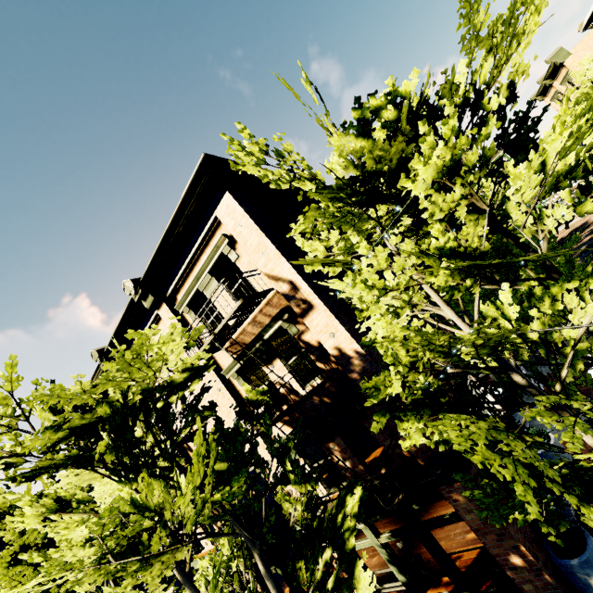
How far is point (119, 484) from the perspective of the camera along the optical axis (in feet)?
19.0

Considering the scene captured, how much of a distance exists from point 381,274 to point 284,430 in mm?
7163

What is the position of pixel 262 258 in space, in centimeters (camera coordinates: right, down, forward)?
(-97, -110, 849)

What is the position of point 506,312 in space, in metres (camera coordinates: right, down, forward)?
(3.98, 0.31, 5.63)

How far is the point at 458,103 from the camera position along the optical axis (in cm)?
440

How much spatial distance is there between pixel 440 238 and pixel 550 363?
3405 millimetres

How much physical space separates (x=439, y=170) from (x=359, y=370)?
206 inches

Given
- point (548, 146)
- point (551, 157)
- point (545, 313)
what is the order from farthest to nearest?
point (545, 313) > point (551, 157) > point (548, 146)

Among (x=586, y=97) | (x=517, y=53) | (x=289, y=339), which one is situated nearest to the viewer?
(x=517, y=53)

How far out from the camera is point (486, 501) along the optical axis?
5406 millimetres

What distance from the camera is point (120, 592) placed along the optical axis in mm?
4434

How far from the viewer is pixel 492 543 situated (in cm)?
675

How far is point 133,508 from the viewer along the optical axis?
4555 mm

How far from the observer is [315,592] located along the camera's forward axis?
6781mm

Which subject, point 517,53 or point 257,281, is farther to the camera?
point 257,281

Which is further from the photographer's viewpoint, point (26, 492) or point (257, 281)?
point (26, 492)

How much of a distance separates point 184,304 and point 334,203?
7.72 metres

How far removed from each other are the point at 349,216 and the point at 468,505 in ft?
23.4

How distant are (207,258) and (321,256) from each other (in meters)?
4.37

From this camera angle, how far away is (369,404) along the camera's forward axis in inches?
180

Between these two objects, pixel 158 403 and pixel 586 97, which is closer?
pixel 158 403

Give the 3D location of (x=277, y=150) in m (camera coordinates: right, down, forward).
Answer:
(-0.31, -2.39, 4.86)

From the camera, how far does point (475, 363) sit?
5.07 metres
